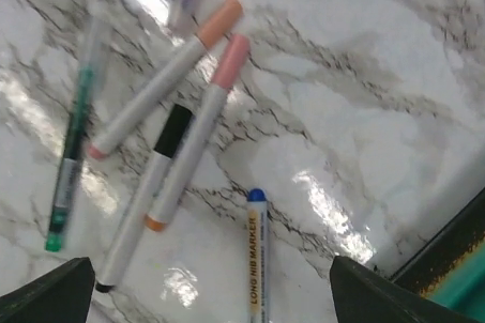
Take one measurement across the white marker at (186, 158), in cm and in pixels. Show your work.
True size ≈ 12.2 cm
Opposite edges: (154, 229), (243, 37)
Apparent size = √((243 − 154)² + (229 − 37)²) = 212 px
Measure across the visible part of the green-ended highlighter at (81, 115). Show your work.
True size ≈ 14.2 cm
Opposite edges: (56, 251), (100, 18)
Apparent size = √((100 − 56)² + (251 − 18)²) = 237 px
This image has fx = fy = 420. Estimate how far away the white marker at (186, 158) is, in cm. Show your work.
Depth = focal length × true size / apparent size = 420 × 12.2 / 212 = 24.2 cm
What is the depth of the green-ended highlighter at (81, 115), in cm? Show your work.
Depth = focal length × true size / apparent size = 420 × 14.2 / 237 = 25.2 cm
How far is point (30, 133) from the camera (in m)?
0.26
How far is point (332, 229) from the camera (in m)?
0.25
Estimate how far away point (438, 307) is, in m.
0.10
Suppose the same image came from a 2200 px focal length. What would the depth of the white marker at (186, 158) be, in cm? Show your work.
Depth = focal length × true size / apparent size = 2200 × 12.2 / 212 = 126.6 cm
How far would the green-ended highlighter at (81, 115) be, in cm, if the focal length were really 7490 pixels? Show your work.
Depth = focal length × true size / apparent size = 7490 × 14.2 / 237 = 448.8 cm
